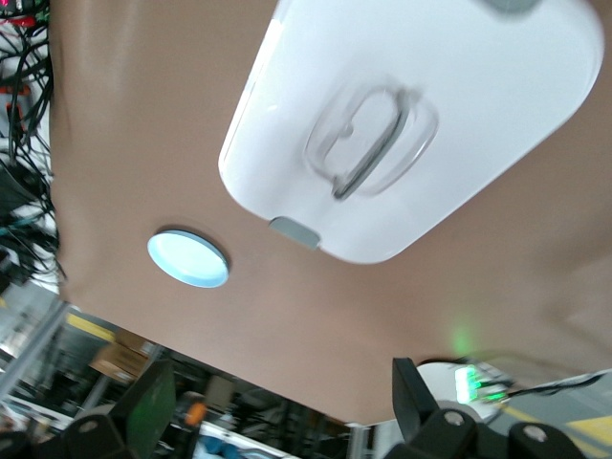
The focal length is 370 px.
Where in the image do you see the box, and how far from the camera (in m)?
(449,125), 0.312 m

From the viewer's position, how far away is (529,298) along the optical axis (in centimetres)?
68.0

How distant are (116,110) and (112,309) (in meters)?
0.82

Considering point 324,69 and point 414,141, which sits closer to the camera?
point 324,69

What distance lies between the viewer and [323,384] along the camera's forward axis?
4.025 feet

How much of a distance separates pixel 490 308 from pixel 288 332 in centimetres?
51.0

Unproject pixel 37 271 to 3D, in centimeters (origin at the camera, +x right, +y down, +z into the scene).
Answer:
(-78.4, 11.6, 106.3)

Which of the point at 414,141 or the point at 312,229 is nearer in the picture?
the point at 414,141

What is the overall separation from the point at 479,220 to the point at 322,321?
47.5 centimetres

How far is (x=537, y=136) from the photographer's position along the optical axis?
301 mm

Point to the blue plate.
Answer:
(189, 257)

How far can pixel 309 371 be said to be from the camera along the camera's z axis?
1.17 m

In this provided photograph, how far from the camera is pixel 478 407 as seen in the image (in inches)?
34.37

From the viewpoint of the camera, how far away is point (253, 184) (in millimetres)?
414

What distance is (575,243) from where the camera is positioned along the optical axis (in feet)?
1.85

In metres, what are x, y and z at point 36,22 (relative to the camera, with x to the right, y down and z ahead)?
(-0.374, -0.288, 0.507)

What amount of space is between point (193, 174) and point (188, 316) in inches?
22.39

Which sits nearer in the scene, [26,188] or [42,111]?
[42,111]

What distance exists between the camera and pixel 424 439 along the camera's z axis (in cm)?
9.4
